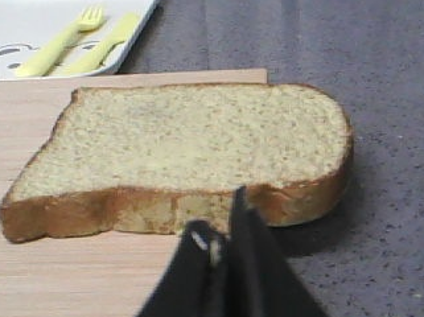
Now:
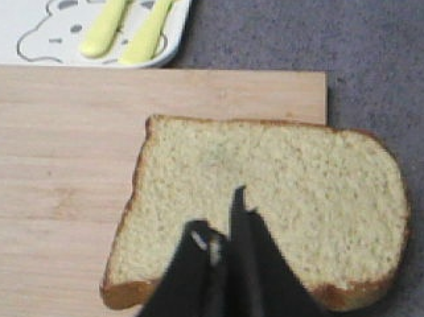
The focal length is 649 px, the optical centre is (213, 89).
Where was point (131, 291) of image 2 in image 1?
[36, 209]
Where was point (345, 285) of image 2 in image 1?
[280, 184]
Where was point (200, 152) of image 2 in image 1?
[128, 108]
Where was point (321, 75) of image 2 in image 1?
[262, 70]
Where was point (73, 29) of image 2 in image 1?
[11, 66]
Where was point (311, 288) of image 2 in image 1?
[242, 189]
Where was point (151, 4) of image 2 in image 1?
[92, 46]
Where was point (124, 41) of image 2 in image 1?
[62, 69]
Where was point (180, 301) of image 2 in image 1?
on the gripper
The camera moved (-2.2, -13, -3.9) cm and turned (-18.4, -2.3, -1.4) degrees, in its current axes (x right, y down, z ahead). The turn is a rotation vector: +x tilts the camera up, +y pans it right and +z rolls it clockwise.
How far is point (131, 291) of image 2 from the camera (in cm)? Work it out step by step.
Match in image 1: (36, 209)
Lens distortion: small
Corrected for the turn = (36, 209) rotated by (18.4, 2.3, 1.4) degrees = (65, -5)
Shift in y = -5 − 291 = -296 px
Pixels from centre = -5 − 89 = -94 px
Depth = (focal length × move down − pixels from centre × move ahead) / shift = (649 × (-13) − (-94) × (-3.9)) / (-296) = (-8437 − 366.6) / (-296) = -8803.6 / (-296) = 29.7 cm
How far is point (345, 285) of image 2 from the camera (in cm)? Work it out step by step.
Match in image 1: (280, 184)
Lens distortion: small
Corrected for the turn = (280, 184) rotated by (18.4, 2.3, 1.4) degrees = (307, -24)
Shift in y = -24 − 285 = -309 px
Pixels from centre = -24 − 89 = -113 px
Depth = (focal length × move down − pixels from centre × move ahead) / shift = (649 × (-13) − (-113) × (-3.9)) / (-309) = (-8437 − 440.7) / (-309) = -8877.7 / (-309) = 28.7 cm
